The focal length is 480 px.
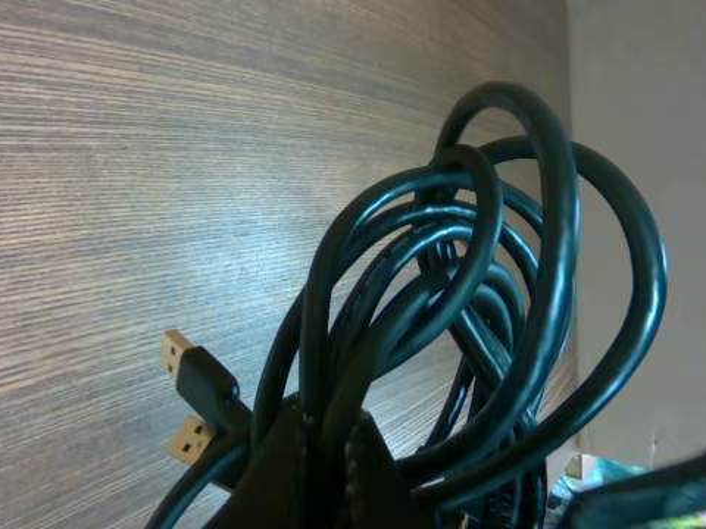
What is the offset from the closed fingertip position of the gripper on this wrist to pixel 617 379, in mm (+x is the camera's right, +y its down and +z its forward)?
(55, -12, -4)

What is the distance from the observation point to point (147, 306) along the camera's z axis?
0.236m

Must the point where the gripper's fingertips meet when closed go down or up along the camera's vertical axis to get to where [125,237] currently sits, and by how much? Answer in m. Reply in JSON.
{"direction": "up", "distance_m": 0.047}

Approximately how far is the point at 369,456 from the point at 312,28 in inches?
12.59

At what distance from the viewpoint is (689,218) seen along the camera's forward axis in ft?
2.355

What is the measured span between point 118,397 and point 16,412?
0.043 m

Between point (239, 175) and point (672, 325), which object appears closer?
point (239, 175)

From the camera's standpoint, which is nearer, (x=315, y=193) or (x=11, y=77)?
(x=11, y=77)

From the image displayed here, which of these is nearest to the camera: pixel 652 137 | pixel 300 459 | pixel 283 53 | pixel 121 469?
pixel 300 459

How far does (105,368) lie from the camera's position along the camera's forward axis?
0.220 metres

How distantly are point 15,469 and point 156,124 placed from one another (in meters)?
0.171

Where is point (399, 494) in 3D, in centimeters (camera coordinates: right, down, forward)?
(0.6, 3.0, 6.3)

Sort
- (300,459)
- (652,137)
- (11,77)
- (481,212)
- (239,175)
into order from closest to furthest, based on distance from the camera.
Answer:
1. (300,459)
2. (481,212)
3. (11,77)
4. (239,175)
5. (652,137)

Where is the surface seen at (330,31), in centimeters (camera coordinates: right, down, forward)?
(-1.7, -16.7, 34.0)

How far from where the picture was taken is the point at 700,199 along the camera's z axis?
2.321 feet

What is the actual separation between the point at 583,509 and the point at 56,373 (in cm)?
20.7

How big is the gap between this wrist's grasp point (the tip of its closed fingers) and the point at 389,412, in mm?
321

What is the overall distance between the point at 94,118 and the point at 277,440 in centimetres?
20.0

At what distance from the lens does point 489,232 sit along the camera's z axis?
98 millimetres

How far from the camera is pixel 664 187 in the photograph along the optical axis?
730mm

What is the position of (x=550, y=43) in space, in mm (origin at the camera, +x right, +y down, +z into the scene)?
(288, -324, 710)

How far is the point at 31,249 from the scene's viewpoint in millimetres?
196

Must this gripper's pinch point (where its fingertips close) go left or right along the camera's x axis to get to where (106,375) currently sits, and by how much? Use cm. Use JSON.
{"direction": "left", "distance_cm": 11.1}

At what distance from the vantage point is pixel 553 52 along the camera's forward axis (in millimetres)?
722

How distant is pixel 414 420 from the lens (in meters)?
0.432

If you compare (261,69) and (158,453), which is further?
(261,69)

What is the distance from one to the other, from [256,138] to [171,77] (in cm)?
6.1
